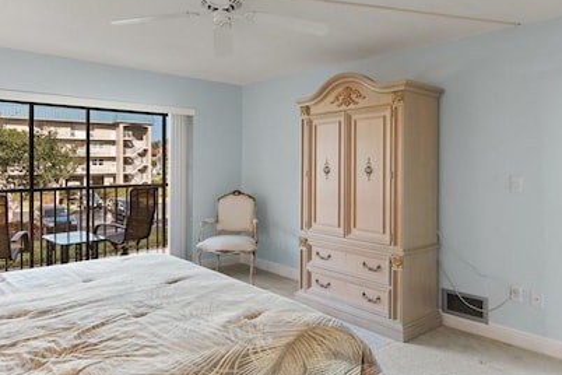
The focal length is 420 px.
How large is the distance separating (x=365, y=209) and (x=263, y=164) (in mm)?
2024

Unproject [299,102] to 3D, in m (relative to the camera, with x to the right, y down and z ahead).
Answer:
(0.18, -0.84, 4.13)

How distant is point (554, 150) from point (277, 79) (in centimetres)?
302

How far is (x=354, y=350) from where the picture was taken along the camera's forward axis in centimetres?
179

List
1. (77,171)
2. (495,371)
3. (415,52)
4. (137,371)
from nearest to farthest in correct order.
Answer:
(137,371) < (495,371) < (415,52) < (77,171)

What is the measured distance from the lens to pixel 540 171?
322cm

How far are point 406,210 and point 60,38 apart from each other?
3182 mm

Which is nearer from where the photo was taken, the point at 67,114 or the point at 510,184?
the point at 510,184

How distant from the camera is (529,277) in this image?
130 inches

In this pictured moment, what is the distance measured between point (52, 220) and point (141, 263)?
2.83 meters

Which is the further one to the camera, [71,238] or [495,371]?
[71,238]

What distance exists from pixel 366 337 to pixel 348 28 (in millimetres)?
2421

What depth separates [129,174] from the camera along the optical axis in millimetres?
5314

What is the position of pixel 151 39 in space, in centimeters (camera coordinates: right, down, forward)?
(-111, -126, 347)

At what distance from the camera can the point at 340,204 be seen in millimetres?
3847

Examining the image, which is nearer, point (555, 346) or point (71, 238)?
point (555, 346)

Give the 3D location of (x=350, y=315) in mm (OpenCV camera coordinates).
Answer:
(589, 1101, 3754)

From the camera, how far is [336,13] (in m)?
2.91

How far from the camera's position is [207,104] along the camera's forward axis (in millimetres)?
5289

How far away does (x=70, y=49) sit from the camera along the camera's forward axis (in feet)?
12.2

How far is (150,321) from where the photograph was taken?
175 cm

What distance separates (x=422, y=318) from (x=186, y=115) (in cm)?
339

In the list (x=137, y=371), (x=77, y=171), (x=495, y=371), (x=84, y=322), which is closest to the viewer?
(x=137, y=371)
